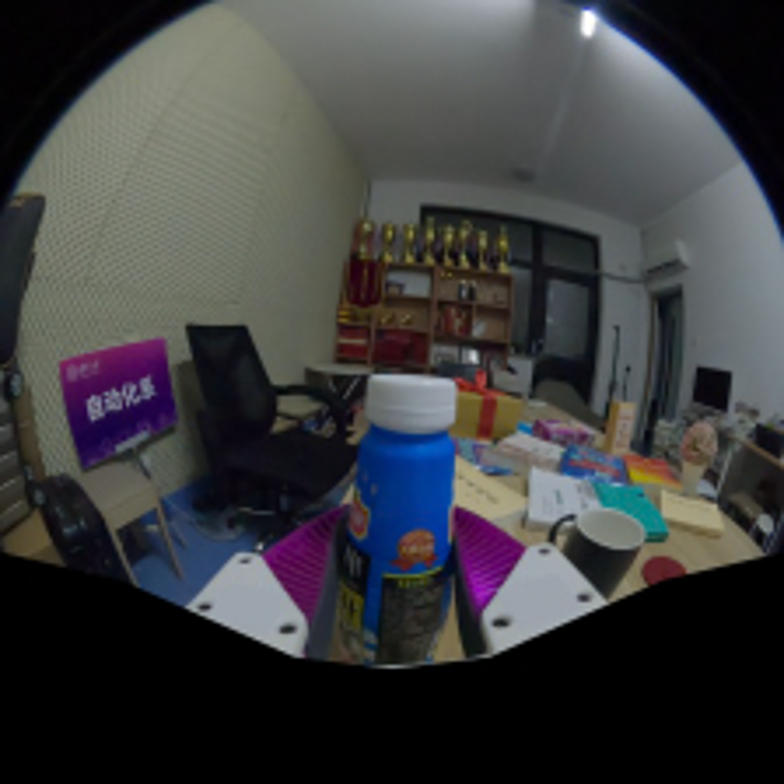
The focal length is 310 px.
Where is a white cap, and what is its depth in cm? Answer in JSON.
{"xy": [400, 404], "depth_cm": 9.8}
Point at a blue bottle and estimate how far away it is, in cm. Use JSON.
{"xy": [397, 582], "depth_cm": 9.8}
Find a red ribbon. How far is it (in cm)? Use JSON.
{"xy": [481, 386], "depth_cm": 83.1}
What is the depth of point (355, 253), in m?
3.239
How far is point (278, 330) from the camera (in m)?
2.138
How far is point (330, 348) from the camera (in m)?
3.220
